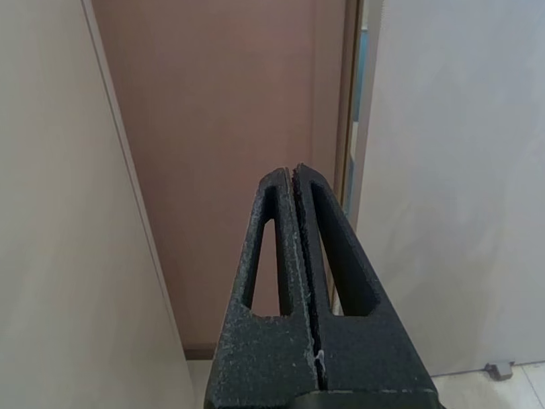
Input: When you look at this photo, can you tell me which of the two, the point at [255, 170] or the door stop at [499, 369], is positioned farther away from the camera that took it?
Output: door stop at [499, 369]
